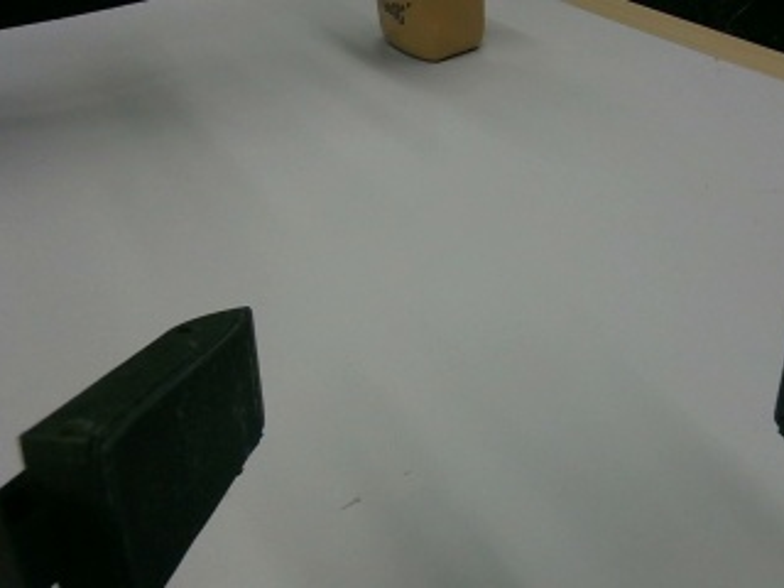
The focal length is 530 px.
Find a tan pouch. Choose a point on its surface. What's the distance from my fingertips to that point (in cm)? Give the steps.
Where the fingertips would meet: pixel (514, 324), depth ≈ 11.2 cm
Tan pouch: pixel (432, 28), depth ≈ 37.0 cm
Forward = object depth - fingertip depth = 37.0 - 11.2 = 25.8 cm
Right of the fingertips ≈ -3.6 cm
Down from the fingertips ≈ -19.2 cm
Total distance = √(forward² + right² + down²) = √(25.8² + (-3.6)² + (-19.2)²) = 32.4 cm
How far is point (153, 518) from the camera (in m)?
0.062
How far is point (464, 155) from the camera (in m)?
0.301
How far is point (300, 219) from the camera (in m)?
0.262
